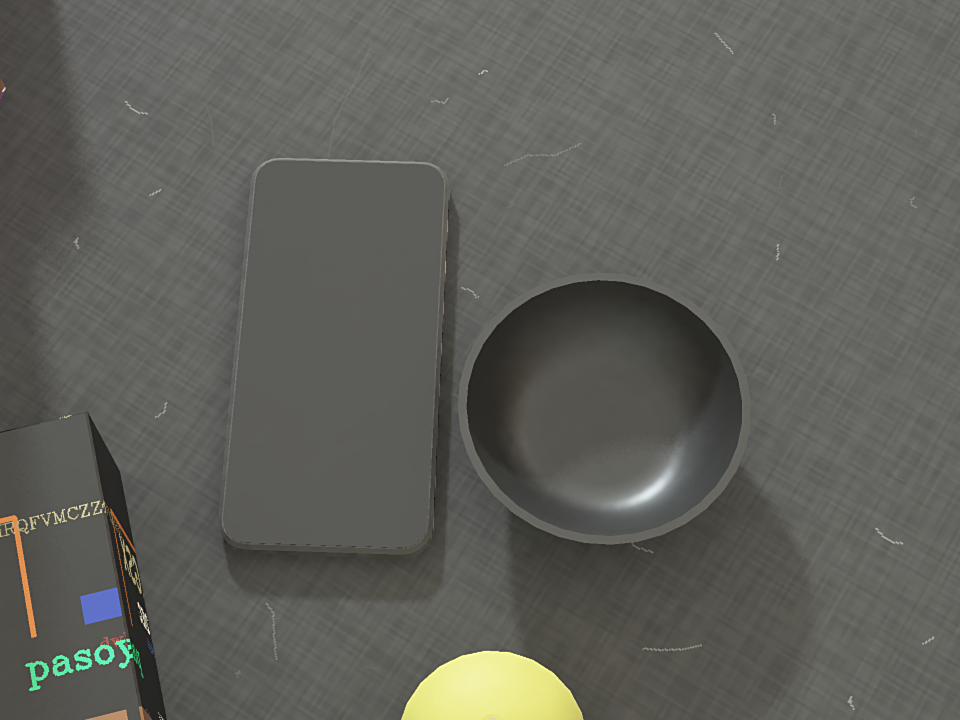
The Euclidean distance from pixel (818, 50) to the bowl at pixel (604, 408) measures 17.8 cm.
The bowl at pixel (604, 408) appears at a camera distance of 66.8 cm.
Relative to the camera, the phone at pixel (337, 360) sits at a depth of 67.1 cm.
The depth of pixel (818, 50) is 73.2 cm.
The camera is separated from pixel (617, 699) by 63.0 cm.
